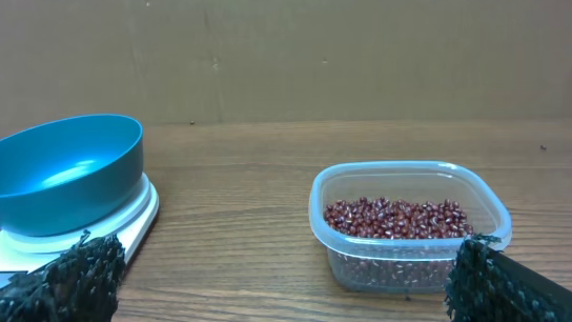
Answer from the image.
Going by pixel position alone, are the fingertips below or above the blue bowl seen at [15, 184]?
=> below
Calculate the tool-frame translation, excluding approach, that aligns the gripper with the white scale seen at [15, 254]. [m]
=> 0.270 metres left; 0.175 metres down
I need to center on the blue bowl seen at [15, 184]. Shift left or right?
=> left
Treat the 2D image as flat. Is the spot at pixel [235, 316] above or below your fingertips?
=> below
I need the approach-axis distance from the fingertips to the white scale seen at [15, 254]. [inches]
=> 6.9 inches
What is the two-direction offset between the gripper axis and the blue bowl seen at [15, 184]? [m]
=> 0.309 metres left; 0.140 metres down
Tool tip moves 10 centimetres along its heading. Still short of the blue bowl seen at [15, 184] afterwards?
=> yes
